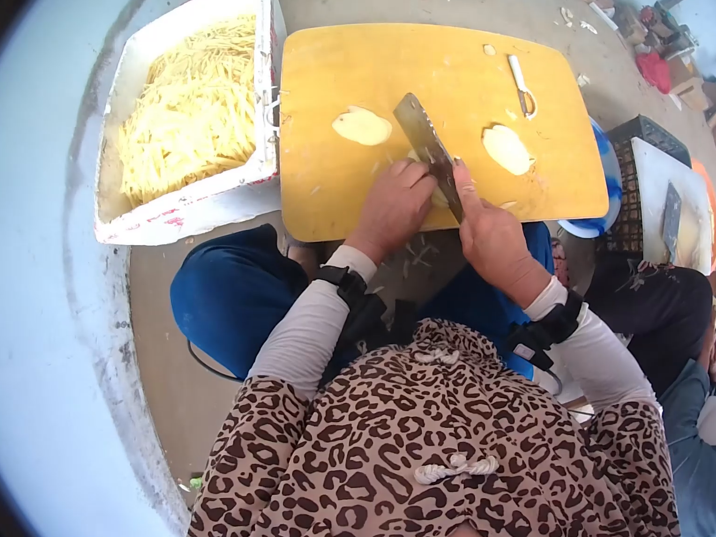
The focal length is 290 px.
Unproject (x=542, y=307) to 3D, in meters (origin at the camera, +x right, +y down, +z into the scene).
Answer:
(0.190, 0.041, 0.253)

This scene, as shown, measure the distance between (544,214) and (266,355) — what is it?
17.87 inches

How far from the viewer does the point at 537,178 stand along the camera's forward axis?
0.395 meters

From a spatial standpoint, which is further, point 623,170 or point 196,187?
point 623,170

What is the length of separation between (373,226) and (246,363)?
0.216m

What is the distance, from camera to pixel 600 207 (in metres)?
0.397

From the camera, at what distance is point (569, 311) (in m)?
0.239

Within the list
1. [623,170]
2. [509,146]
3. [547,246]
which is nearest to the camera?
[509,146]

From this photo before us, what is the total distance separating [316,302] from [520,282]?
0.216m

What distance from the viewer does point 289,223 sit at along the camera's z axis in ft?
1.302

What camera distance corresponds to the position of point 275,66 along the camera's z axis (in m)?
0.418

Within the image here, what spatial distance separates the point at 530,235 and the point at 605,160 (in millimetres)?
496

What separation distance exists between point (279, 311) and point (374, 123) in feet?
0.963

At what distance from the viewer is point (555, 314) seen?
0.805ft

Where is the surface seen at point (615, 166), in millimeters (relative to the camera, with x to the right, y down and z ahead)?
(721, -294, 533)

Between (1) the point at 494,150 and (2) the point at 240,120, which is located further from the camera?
(2) the point at 240,120

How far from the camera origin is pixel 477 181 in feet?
1.301

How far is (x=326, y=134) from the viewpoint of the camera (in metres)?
0.391

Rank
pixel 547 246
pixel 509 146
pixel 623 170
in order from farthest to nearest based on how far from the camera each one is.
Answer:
pixel 623 170, pixel 547 246, pixel 509 146

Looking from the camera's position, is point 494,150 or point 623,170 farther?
point 623,170

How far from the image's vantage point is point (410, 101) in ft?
0.976

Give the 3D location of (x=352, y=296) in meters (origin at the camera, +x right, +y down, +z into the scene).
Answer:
(-0.006, 0.032, 0.326)

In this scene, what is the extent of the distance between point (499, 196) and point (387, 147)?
0.616 feet
